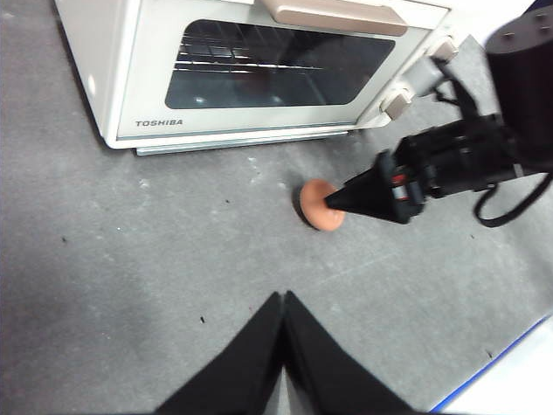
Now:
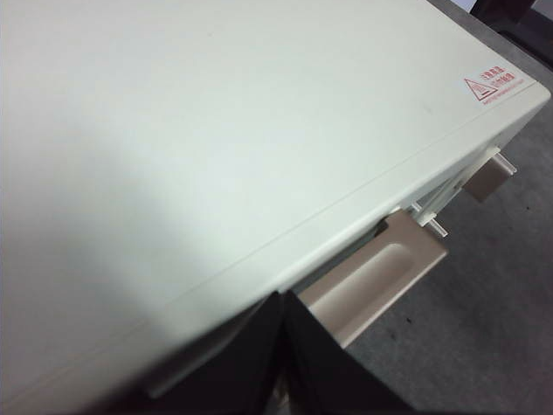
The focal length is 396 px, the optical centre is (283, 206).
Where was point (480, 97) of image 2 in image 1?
out of view
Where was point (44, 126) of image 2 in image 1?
out of view
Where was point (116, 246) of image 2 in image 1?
out of view
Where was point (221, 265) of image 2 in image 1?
out of view
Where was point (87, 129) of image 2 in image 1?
out of view
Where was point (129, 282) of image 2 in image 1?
out of view
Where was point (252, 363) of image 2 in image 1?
on the gripper
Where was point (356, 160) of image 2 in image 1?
out of view
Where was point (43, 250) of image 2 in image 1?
out of view
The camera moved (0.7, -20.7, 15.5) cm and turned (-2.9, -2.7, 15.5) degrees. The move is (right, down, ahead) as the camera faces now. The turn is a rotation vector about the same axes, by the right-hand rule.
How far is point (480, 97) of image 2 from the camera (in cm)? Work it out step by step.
Same point in image 1: out of view, so can't triangulate
Estimated depth ~ 20.4 cm
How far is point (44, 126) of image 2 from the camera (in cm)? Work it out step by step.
Same point in image 1: out of view, so can't triangulate
Estimated depth ~ 13.5 cm
